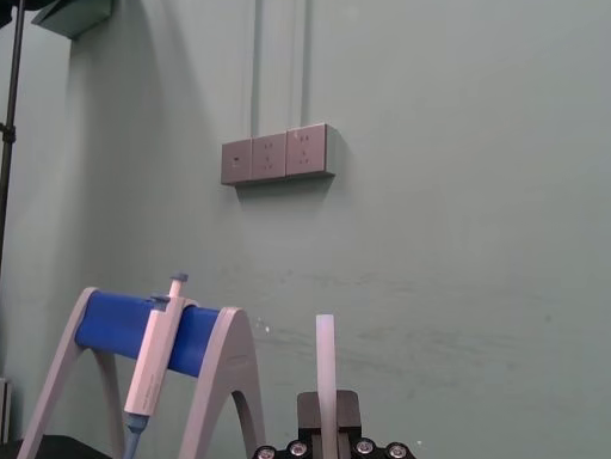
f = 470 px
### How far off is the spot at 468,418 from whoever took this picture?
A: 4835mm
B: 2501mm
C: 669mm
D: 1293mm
C

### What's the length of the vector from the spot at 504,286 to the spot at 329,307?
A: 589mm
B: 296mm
B

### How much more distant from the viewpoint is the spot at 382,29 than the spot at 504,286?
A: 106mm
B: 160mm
B

